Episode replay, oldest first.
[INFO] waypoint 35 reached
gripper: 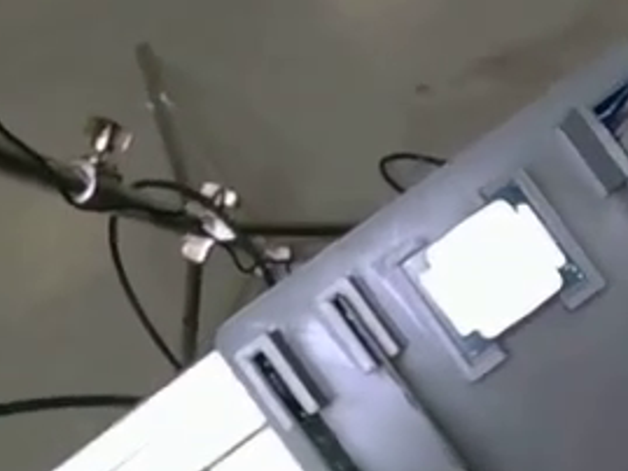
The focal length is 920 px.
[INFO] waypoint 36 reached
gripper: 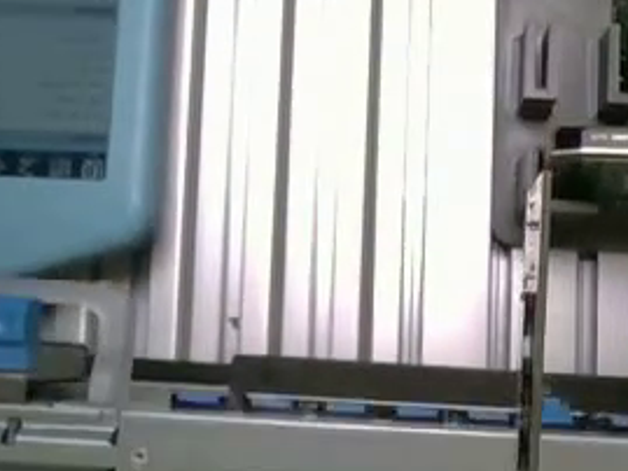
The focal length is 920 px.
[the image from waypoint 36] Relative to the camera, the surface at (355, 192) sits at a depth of 0.42 meters.
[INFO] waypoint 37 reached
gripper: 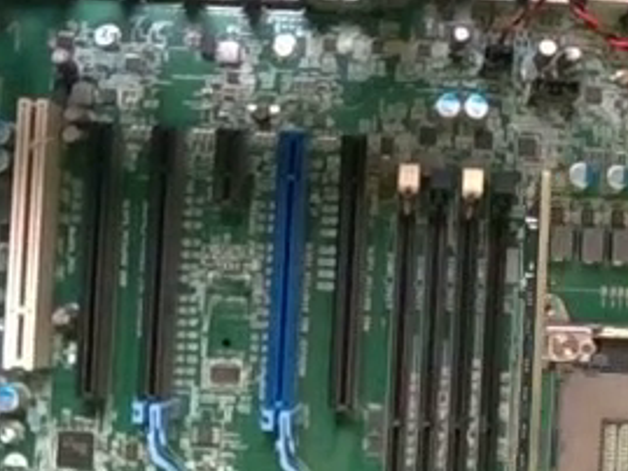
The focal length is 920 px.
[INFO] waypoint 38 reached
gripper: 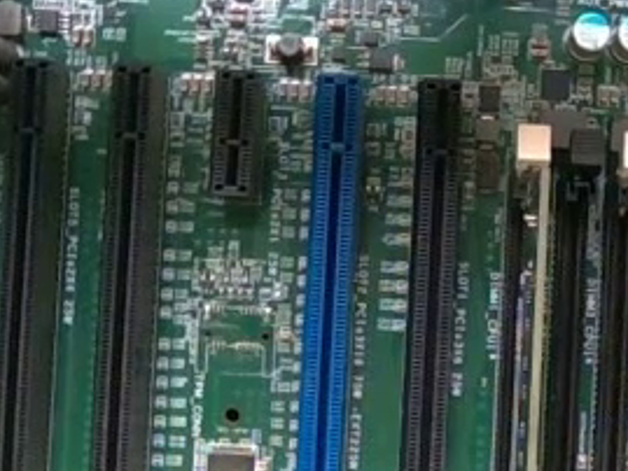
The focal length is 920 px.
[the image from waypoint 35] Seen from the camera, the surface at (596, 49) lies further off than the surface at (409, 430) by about 0.86 meters.
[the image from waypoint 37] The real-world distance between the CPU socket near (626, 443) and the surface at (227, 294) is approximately 0.14 meters.
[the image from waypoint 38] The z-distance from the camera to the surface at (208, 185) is 0.19 meters.
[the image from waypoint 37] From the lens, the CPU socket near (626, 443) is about 0.30 meters away.
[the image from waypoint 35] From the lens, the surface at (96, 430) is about 1.25 meters away.
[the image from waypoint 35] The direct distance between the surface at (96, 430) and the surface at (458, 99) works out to 0.65 meters.
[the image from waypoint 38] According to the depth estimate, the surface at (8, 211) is 0.20 meters from the camera.
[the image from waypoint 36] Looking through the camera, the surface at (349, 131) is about 0.42 meters away.
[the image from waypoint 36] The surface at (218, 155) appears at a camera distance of 0.43 meters.
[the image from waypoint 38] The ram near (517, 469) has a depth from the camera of 0.18 meters.
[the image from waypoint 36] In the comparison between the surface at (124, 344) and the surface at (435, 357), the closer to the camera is the surface at (124, 344).
